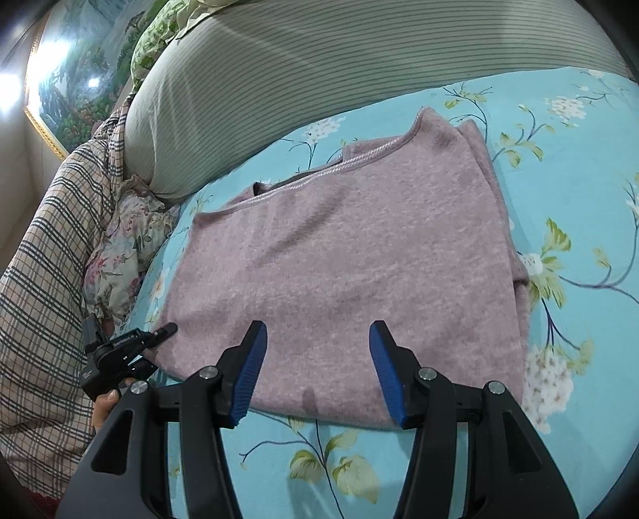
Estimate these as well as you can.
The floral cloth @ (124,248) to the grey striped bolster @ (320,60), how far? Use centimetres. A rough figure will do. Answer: 66 centimeters
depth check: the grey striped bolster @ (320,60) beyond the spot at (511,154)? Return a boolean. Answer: true
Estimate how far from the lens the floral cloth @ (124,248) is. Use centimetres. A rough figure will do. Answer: 53 centimeters
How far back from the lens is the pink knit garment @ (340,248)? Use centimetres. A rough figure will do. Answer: 22 centimeters
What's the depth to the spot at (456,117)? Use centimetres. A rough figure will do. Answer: 23 centimeters
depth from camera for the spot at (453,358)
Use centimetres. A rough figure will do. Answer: 12 centimeters
